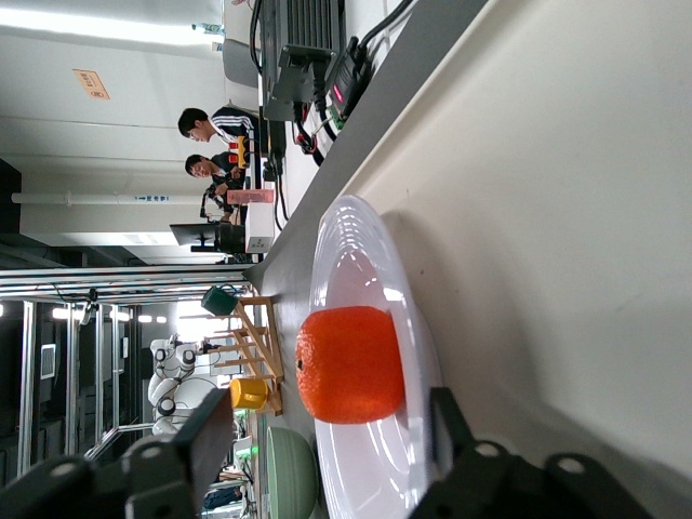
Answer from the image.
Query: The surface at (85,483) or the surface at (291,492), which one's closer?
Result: the surface at (85,483)
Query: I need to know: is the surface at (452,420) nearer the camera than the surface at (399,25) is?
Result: yes
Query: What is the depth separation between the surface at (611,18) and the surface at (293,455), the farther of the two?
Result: 41.5 centimetres
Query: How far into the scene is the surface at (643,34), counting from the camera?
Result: 10.3 centimetres
